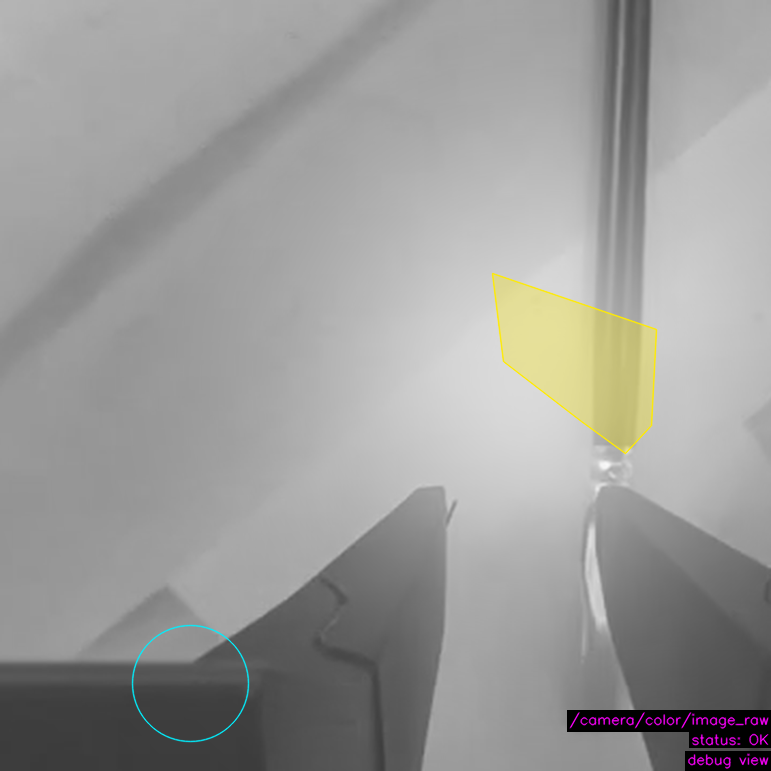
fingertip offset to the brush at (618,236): Right 2 cm, up 4 cm and forward 2 cm
